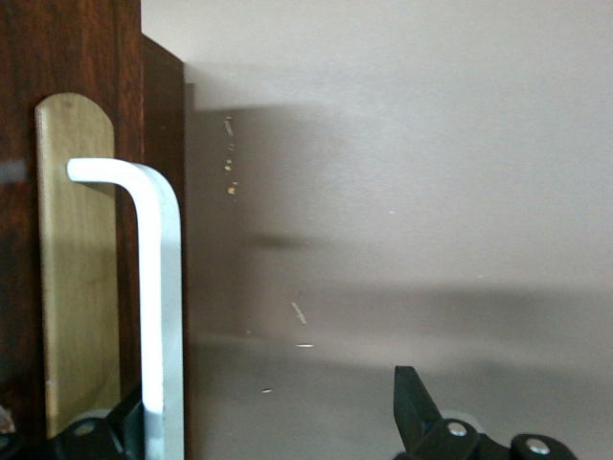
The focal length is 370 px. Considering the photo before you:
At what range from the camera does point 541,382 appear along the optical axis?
0.751 feet

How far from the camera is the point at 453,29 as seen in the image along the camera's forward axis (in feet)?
0.742

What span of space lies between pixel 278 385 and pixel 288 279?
80mm

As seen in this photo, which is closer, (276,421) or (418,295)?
(418,295)

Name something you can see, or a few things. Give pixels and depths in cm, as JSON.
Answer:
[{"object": "white handle", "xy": [161, 288], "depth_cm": 11.5}]

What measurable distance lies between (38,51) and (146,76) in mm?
114

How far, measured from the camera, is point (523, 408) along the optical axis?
9.15 inches

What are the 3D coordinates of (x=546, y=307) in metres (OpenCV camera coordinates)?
(0.145, 0.045, 0.225)

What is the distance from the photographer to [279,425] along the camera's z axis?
0.275m

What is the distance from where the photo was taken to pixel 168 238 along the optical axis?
11.7 centimetres

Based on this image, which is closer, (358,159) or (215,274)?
(358,159)

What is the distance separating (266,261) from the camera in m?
0.268

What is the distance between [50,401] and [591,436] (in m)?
0.285

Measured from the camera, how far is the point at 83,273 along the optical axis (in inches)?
5.14

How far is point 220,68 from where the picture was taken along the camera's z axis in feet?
0.870

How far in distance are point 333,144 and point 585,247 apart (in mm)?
165

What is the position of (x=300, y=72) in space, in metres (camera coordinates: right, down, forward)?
(-0.006, -0.110, 0.251)

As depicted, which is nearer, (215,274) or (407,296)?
(407,296)
